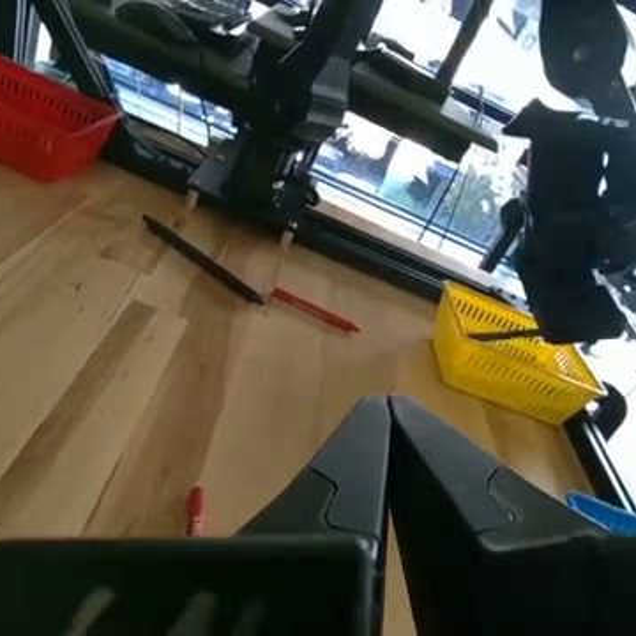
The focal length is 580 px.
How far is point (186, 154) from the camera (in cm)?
65.8
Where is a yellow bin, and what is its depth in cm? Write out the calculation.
Position in the image: (529, 373)
Edge pixels: (435, 327), (602, 395)
Apparent span = √((602 − 435)² + (395 − 327)²) = 180 px
Actual span ≈ 15.9 cm
Depth = focal length × actual span / apparent span = 580 × 15.9 / 180 = 51.2 cm
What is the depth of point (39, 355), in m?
0.336
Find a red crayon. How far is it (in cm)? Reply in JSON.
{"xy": [195, 502], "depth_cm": 29.5}
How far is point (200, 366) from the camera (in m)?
0.391
